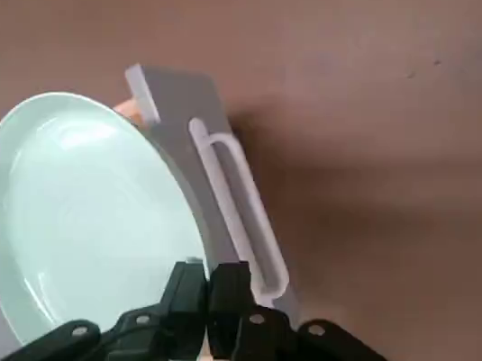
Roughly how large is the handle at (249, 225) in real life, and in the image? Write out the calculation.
Physical span ≈ 16.5 cm
Endpoints: (214, 134), (277, 297)
Span in the image = √((277 − 214)² + (297 − 134)²) = 175 px
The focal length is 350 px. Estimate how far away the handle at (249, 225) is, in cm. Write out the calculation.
Depth = focal length × physical span / span in the image = 350 × 16.5 / 175 = 33.0 cm
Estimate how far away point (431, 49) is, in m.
0.464
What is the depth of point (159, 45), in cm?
61.0
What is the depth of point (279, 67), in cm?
54.2
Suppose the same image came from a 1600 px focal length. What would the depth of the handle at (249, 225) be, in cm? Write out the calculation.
Depth = focal length × physical span / span in the image = 1600 × 16.5 / 175 = 150.9 cm
